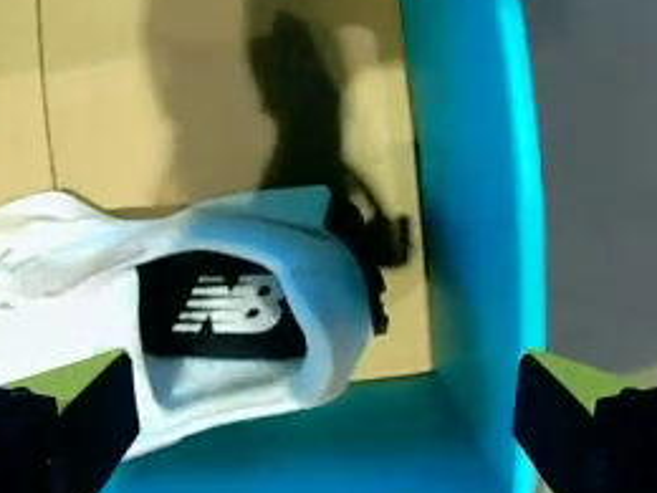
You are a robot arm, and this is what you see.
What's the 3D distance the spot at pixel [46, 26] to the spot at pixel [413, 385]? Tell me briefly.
It's about 0.302 m.
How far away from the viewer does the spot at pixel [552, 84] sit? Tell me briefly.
Roughly 0.288 m.
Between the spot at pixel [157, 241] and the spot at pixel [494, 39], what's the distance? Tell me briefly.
I get 0.145 m.
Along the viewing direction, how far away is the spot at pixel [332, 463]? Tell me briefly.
Maybe 0.238 m.
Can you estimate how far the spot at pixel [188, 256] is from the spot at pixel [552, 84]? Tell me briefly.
I get 0.227 m.
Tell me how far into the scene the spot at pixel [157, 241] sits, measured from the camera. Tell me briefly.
Its depth is about 0.204 m.
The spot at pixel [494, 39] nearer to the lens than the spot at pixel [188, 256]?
yes
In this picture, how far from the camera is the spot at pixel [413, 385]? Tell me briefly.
0.307 m.
